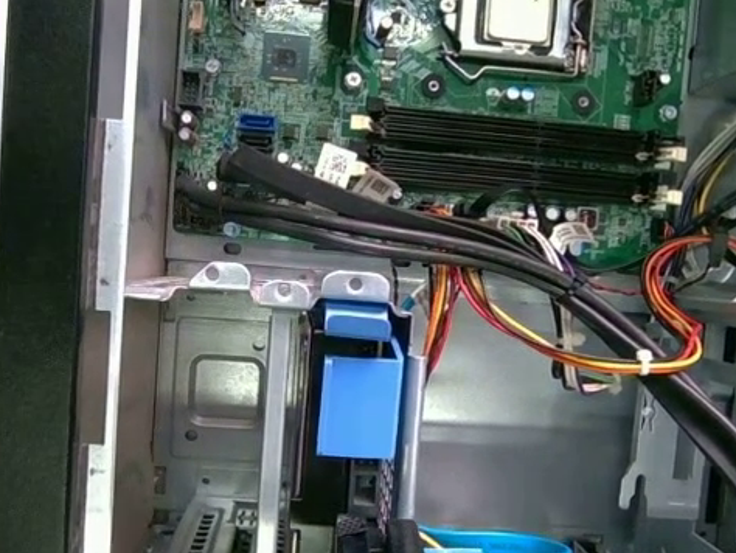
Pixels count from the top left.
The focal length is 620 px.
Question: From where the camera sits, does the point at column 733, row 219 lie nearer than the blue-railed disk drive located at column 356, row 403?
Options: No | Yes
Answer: No

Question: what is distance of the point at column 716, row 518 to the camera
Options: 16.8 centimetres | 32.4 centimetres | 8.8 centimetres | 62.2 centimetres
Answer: 32.4 centimetres

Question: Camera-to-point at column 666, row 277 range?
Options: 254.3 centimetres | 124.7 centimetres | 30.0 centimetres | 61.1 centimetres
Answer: 30.0 centimetres

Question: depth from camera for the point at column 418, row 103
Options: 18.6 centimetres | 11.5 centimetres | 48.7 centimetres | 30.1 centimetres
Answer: 30.1 centimetres

